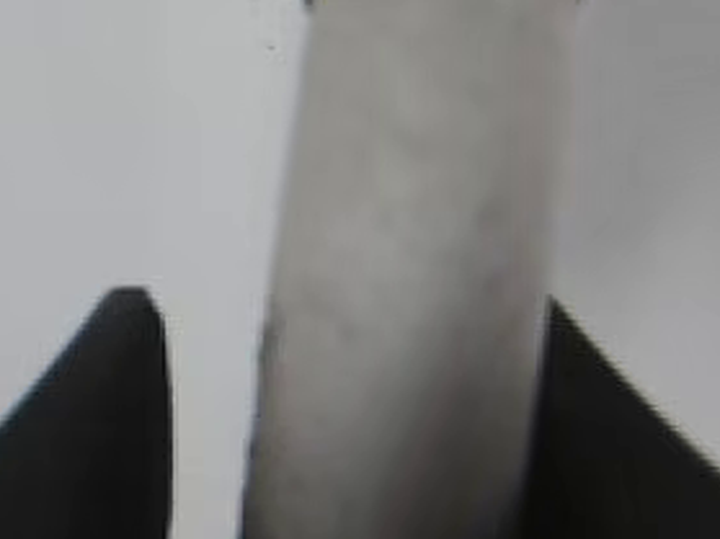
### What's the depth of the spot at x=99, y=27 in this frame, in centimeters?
about 21.9 centimeters

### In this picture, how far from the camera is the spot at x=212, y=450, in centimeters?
about 27.0 centimeters

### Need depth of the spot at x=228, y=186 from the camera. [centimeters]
about 23.5 centimeters

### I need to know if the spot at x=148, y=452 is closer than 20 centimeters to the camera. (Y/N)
Y

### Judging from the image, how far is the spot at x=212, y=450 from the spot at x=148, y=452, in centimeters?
about 17.5 centimeters

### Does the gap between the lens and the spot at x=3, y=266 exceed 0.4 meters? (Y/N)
N

